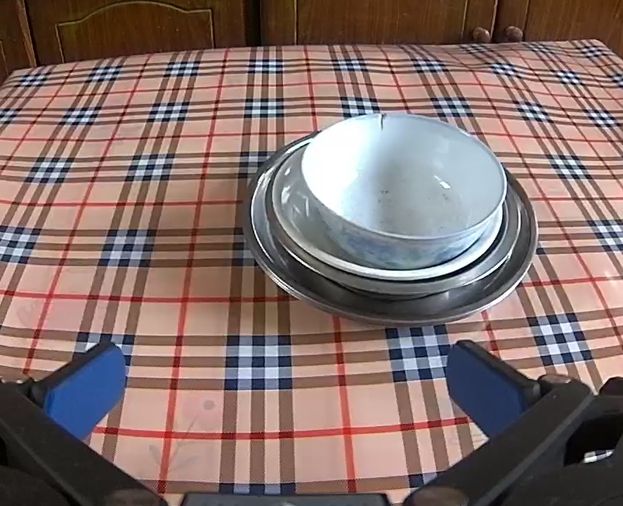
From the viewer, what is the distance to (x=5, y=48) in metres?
0.743

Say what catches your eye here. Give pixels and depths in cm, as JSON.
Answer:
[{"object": "pale plate", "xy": [290, 212], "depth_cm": 33.9}, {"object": "checked tablecloth", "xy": [178, 241], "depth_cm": 39.0}, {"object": "white bowl", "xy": [404, 189], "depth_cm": 34.3}]

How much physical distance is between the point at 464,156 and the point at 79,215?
306 mm

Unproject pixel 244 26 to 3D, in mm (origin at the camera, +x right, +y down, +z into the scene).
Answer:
(-105, -358, 770)

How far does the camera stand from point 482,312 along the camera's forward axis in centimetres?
34.4

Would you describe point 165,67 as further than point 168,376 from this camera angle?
Yes

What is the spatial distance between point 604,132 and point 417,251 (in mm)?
395

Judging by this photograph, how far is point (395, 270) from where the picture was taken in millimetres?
301

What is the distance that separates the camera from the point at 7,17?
0.706 meters

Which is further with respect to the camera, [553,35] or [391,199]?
[553,35]

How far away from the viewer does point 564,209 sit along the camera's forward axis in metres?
0.427

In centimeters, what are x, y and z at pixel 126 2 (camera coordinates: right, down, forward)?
(-29.0, -39.5, 72.3)

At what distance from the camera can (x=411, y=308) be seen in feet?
1.035

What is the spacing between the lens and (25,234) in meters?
0.385

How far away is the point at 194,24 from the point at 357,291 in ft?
2.047

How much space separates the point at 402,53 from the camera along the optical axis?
25.12 inches

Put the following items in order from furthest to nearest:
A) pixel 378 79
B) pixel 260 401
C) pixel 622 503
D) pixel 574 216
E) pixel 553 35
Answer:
pixel 553 35
pixel 378 79
pixel 574 216
pixel 260 401
pixel 622 503

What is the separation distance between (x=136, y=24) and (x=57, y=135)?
1.194ft
